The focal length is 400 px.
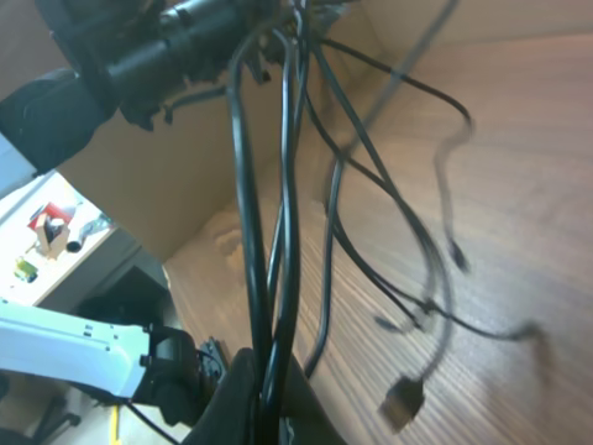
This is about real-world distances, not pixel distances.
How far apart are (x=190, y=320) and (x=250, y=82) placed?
551 millimetres

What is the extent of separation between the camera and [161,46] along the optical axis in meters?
0.28

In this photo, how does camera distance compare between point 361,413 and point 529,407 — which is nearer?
point 529,407

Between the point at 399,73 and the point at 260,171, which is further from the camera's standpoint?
the point at 260,171

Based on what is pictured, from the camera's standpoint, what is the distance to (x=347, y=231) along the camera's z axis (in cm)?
64.9

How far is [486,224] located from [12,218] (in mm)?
2301

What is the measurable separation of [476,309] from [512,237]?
0.10 meters

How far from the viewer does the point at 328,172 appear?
814 mm

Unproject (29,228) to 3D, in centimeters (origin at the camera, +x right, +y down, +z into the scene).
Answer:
(-141.8, 3.0, 201.5)

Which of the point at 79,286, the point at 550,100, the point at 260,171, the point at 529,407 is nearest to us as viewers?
the point at 529,407

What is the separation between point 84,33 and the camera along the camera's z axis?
0.894ft

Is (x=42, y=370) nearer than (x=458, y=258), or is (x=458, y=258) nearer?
(x=42, y=370)

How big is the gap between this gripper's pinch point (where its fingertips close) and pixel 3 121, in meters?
0.29

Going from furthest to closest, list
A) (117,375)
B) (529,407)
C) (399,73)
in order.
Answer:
(399,73) → (117,375) → (529,407)

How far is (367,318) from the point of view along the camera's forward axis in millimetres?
513

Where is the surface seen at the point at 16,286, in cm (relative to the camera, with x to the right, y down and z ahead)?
(-143.6, 32.7, 194.6)

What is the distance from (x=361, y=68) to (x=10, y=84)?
798mm

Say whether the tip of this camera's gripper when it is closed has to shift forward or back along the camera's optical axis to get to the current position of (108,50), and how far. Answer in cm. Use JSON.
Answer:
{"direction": "forward", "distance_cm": 18.7}

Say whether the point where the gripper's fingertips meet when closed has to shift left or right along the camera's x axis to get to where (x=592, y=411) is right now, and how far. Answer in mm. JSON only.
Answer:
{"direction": "right", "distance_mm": 238}

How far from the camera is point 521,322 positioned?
0.40m

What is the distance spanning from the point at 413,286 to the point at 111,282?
1977mm

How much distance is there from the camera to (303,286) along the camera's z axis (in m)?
0.62

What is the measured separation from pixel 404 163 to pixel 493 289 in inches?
11.62

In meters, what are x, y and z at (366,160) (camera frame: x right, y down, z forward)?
(0.128, -0.115, 0.752)

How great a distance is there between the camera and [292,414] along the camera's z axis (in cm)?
6.3

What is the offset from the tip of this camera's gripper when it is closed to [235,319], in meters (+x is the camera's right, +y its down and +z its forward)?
(-0.095, 0.127, 0.569)

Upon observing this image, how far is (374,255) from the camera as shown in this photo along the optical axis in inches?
22.81
